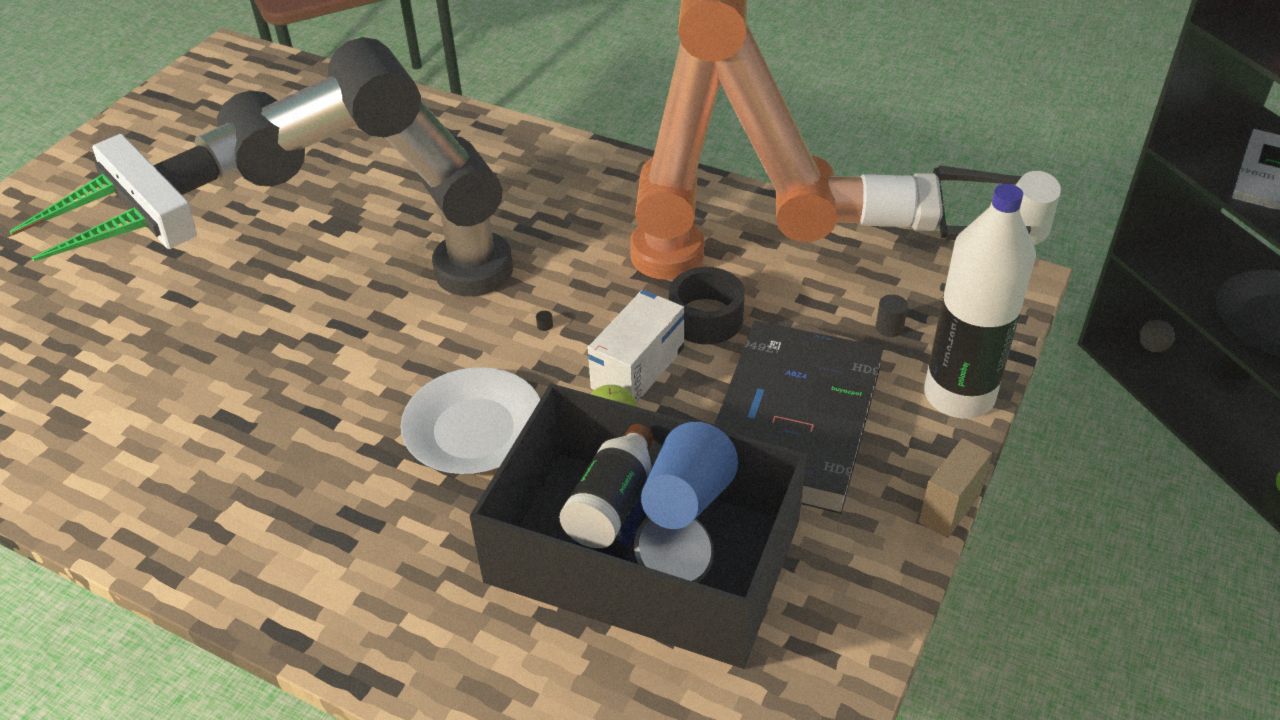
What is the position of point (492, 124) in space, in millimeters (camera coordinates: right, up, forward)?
(-238, 380, 1923)

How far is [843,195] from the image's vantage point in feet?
5.052

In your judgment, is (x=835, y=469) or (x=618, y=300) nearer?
(x=835, y=469)

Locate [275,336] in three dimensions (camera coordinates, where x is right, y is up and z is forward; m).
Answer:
(-0.485, 0.031, 1.588)

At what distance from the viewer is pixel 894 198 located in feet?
5.042

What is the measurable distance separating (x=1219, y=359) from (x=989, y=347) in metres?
1.359

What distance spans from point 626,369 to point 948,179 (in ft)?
1.713

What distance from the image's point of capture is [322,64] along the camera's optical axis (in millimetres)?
2062

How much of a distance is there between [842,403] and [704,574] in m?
0.316

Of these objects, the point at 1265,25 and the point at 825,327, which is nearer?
the point at 825,327

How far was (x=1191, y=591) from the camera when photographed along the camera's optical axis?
2.091m

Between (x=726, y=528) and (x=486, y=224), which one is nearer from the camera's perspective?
(x=726, y=528)

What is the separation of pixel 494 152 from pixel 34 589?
117.3 cm

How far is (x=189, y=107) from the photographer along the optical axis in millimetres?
1978

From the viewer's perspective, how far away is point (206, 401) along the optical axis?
1.508m

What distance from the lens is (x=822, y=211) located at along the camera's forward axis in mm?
1530

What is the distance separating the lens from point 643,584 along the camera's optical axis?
118.5cm
